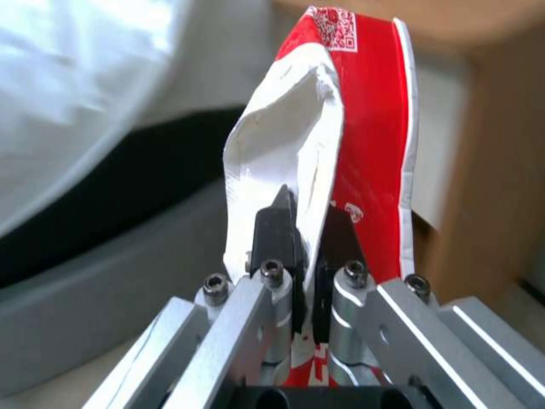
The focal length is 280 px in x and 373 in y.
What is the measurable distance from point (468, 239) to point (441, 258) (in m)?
0.050

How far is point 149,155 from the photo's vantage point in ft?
1.644

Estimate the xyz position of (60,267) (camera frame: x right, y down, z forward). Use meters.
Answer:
(-0.394, 0.086, 0.508)

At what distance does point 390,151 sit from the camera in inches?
5.69

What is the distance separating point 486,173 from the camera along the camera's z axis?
31.1 cm

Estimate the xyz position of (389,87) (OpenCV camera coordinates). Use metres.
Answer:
(0.062, -0.047, 0.146)

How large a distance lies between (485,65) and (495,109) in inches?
2.04

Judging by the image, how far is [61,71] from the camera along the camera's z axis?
36.5 cm

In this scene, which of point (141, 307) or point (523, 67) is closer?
point (523, 67)

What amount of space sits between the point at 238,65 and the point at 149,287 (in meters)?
0.382

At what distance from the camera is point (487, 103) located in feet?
0.849

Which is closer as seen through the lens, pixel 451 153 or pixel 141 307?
pixel 451 153

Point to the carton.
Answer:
(363, 141)

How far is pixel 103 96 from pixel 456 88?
432mm

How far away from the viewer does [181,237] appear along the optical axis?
1.886ft

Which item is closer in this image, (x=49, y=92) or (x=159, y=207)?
(x=49, y=92)

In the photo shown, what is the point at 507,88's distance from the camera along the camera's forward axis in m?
0.266

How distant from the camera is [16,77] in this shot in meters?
0.350
